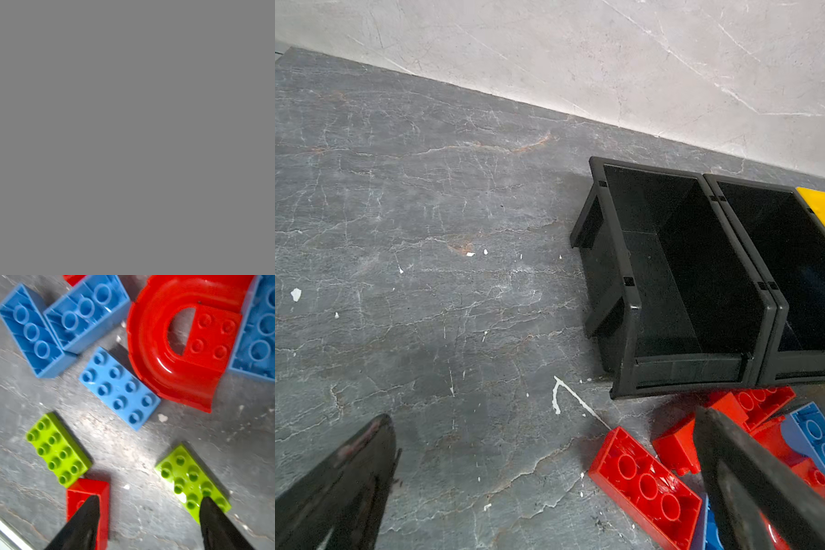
Where along the depth axis is the lime-green brick at (189, 481), counting from the camera, in centimetres? A rough figure will do. Use a full sentence.
The lime-green brick at (189, 481) is at a depth of 14 centimetres.
Where along the depth axis is the red arch at (180, 340), counting from the camera, in centimetres? A rough figure will do. Use a full sentence.
The red arch at (180, 340) is at a depth of 14 centimetres.
Where along the depth axis is the stray red brick at (88, 489), counting from the camera, in centimetres? A rough figure will do. Use a full sentence.
The stray red brick at (88, 489) is at a depth of 15 centimetres.
Is the red arch at (180, 340) to your left, gripper-wise? Yes or no?
no
Are you pointing at the stray red brick at (88, 489) closely enough that the miss is under 4.1 centimetres? Yes or no?
no
Compute the lateral displacement of the lime-green brick at (189, 481) from the center of the fingertips. Report lengths in centimetres. A rough figure will do. Use a full sentence.
The left-right offset of the lime-green brick at (189, 481) with respect to the end effector is 3 centimetres right.
